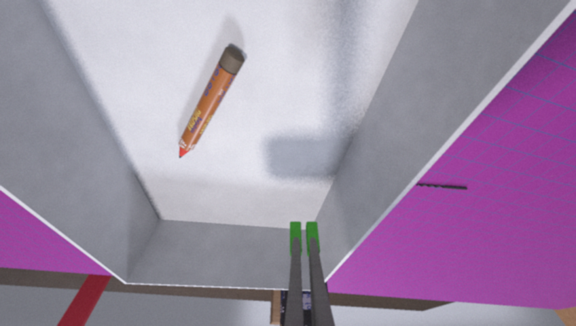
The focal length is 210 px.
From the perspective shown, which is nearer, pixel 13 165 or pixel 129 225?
pixel 13 165

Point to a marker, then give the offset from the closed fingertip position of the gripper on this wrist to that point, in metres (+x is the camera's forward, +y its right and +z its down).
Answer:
(211, 98), offset (-0.008, -0.057, -0.080)

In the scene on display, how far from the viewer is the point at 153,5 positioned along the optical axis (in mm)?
105

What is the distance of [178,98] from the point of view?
0.140 meters

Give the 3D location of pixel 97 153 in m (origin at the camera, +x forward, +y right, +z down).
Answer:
(0.149, -0.138, -0.007)

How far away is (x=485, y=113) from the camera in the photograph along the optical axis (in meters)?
0.152

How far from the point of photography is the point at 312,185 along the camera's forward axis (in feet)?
0.677

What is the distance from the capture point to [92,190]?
0.487 ft

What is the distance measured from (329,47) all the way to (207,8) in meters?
0.067

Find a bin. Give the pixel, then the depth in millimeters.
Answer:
[273,138], 165 millimeters

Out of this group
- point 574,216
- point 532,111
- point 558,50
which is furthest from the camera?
point 574,216

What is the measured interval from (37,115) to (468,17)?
20.2 centimetres

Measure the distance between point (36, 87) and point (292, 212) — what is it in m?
0.213

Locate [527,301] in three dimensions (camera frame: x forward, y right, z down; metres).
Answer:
(0.569, 0.660, 0.383)

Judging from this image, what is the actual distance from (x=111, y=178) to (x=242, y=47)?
0.148 metres

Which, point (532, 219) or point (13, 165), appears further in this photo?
point (532, 219)

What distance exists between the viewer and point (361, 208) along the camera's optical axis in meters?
0.140

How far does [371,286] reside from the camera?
1.518 ft

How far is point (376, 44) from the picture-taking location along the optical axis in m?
0.118
